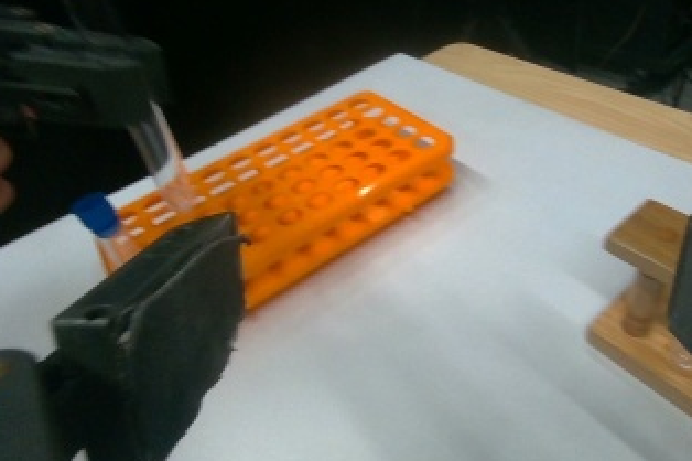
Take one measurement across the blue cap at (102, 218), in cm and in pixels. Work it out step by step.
Real size: about 2.2 cm
Edge pixels: (82, 198), (115, 231)
Size in pixels = sqrt((115 - 82)^2 + (231 - 198)^2) = 47 px
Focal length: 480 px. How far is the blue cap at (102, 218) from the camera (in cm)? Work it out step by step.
Depth = focal length * real size / size in pixels = 480 * 2.2 / 47 = 22.5 cm
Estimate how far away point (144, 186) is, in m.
0.452
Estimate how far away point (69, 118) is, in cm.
16.9
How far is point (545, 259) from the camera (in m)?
0.317
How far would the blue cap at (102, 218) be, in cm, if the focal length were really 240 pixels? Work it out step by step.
Depth = focal length * real size / size in pixels = 240 * 2.2 / 47 = 11.2 cm
